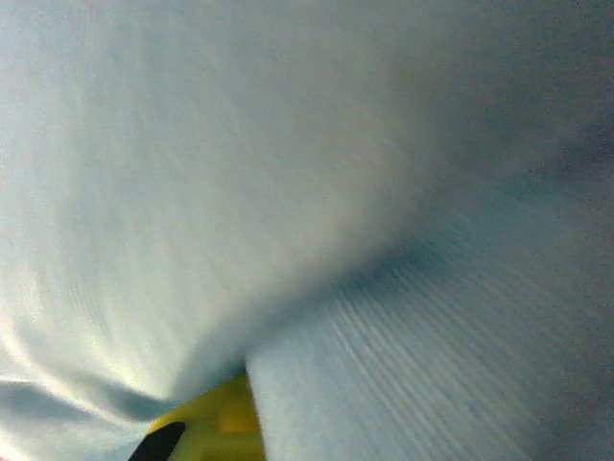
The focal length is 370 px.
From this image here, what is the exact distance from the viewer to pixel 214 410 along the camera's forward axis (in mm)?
67

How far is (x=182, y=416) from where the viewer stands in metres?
0.065

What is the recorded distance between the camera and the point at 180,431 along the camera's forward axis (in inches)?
2.38

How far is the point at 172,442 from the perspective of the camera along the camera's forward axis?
0.058 metres
